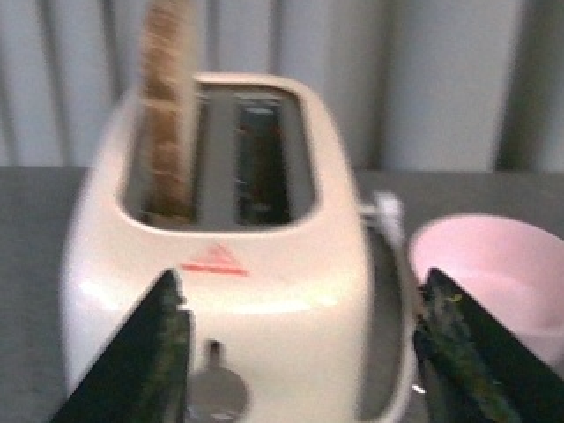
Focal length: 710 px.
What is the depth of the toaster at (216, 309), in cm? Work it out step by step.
Real size: about 11.7 cm
Opposite edges: (60, 309), (371, 309)
Apparent size = 371 - 60 = 311 px
Depth = focal length * real size / apparent size = 710 * 11.7 / 311 = 26.7 cm
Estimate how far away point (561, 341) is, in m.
0.399
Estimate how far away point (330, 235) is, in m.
0.280
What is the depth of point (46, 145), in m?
0.616
